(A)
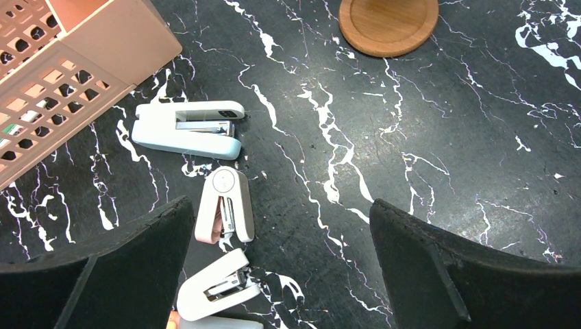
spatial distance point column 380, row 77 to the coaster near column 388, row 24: 5 centimeters.
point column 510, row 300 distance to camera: 6 centimeters.
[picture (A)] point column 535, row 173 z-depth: 24 centimeters.
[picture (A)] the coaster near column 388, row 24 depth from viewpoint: 27 centimeters.
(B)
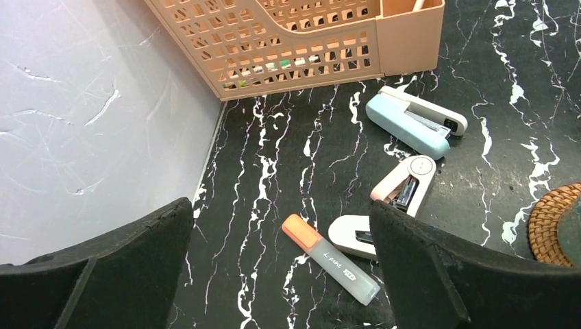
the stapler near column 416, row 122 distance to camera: 31 centimeters.
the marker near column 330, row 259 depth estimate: 29 centimeters.
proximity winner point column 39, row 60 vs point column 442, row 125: Point column 39, row 60.
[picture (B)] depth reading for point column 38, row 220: 26 centimeters.
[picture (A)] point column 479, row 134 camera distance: 25 centimeters.
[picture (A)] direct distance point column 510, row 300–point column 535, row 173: 23 centimeters.
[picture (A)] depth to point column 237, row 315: 25 centimeters.
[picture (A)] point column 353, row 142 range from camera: 27 centimeters.
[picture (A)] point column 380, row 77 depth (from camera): 27 centimeters.
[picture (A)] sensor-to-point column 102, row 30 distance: 24 centimeters.
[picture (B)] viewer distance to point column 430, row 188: 30 centimeters.
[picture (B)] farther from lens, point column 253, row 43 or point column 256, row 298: Point column 253, row 43.
